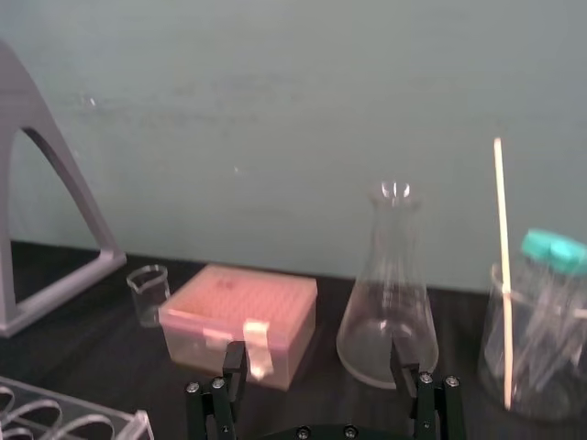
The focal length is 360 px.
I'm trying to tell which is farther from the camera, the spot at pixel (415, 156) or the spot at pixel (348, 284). the spot at pixel (415, 156)
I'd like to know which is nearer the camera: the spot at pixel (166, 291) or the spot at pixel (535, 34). the spot at pixel (166, 291)
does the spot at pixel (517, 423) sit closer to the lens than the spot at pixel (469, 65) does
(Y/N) Y
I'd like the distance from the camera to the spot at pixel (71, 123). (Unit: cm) around 78.2 cm
